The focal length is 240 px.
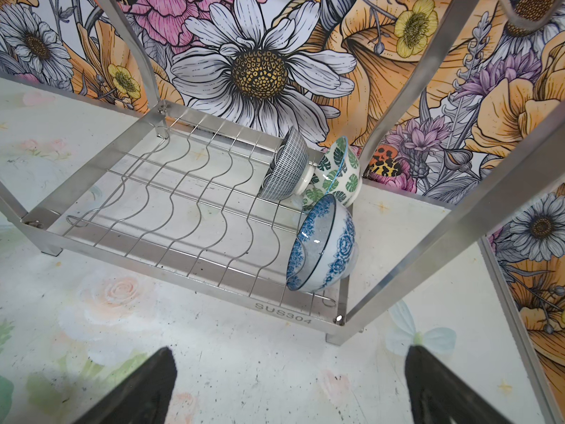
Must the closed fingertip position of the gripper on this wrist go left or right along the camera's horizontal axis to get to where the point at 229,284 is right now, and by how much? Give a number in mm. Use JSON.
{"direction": "left", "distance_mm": 75}

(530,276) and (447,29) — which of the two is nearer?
(447,29)

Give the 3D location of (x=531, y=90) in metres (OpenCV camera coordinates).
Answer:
(0.400, -0.182, 0.377)

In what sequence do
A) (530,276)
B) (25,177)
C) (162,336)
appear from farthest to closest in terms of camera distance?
(530,276)
(25,177)
(162,336)

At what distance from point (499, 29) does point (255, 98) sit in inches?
15.28

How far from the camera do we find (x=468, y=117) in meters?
0.422

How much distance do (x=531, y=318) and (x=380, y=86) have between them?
48.1 centimetres

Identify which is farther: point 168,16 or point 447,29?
point 168,16

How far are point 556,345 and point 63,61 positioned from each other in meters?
1.030

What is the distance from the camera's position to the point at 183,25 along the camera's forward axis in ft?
1.377

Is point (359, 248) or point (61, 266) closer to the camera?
point (61, 266)

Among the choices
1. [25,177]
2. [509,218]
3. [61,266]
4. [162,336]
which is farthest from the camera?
[25,177]

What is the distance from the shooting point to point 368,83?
1.375 feet

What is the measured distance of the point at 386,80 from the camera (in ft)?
1.346

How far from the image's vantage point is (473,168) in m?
0.486

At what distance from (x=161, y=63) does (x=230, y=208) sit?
300mm

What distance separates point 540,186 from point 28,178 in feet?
1.892

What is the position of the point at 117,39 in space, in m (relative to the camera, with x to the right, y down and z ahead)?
(-0.300, -0.292, 0.460)

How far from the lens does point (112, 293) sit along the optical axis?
0.296 meters

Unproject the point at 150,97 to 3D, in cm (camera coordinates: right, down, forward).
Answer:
(-22.9, -18.5, 43.1)

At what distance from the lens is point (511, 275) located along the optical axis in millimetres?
467

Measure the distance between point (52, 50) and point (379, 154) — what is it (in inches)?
26.98

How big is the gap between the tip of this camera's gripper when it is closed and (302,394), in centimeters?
22.2

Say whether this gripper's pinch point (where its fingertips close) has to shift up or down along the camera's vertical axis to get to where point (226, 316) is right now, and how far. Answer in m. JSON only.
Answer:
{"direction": "down", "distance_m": 0.071}

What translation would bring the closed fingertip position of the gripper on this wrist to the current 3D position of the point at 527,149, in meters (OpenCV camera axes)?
(0.105, -0.081, 0.010)

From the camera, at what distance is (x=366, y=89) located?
0.427 meters

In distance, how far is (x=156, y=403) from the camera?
3.09 inches
